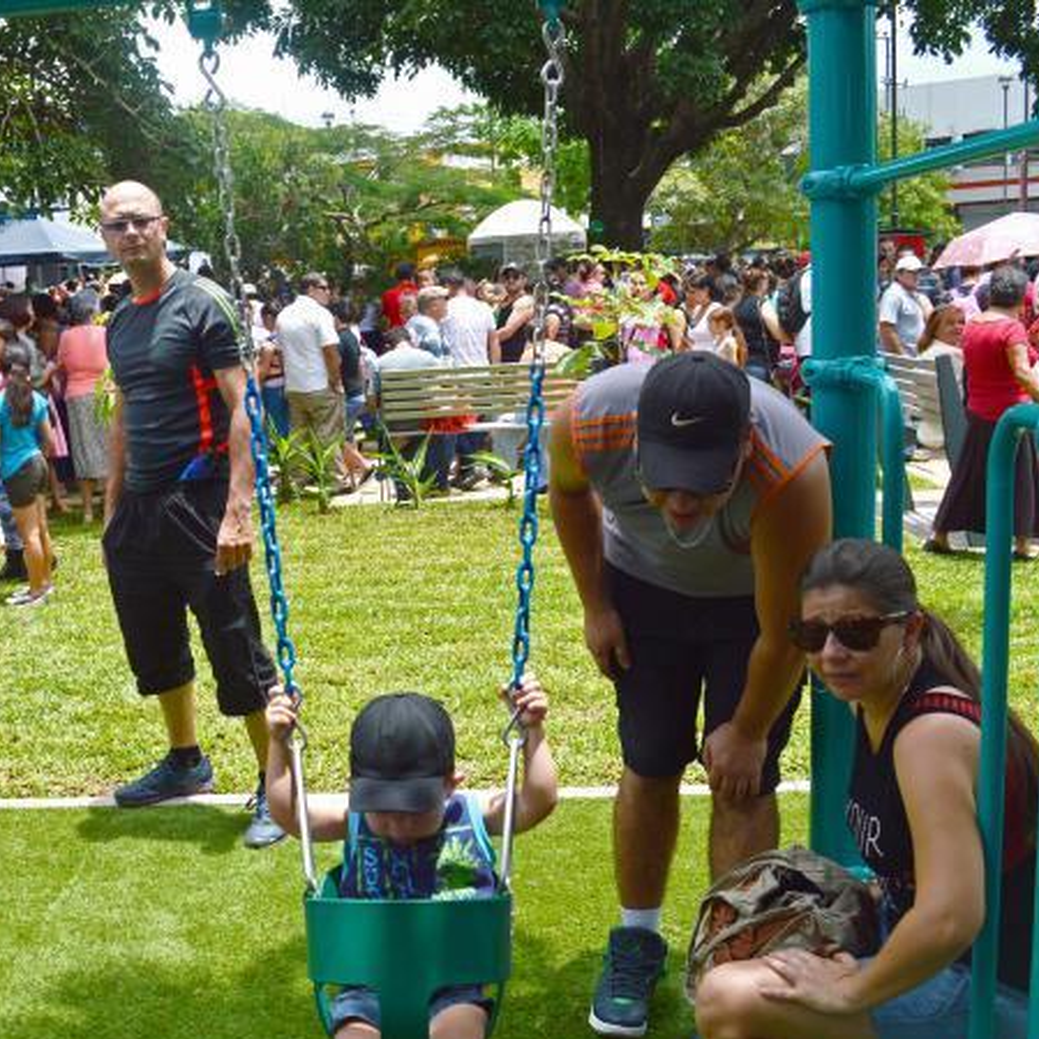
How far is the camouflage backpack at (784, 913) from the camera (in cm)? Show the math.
Edges: (687, 951), (881, 903)
Real span ~ 35.6 cm
Span in the image = sqrt((881 - 687)**2 + (951 - 903)**2) = 200 px
Focal length ~ 1700 px
Distance from the camera = focal length * real span / span in the image = 1700 * 35.6 / 200 = 302.6 cm
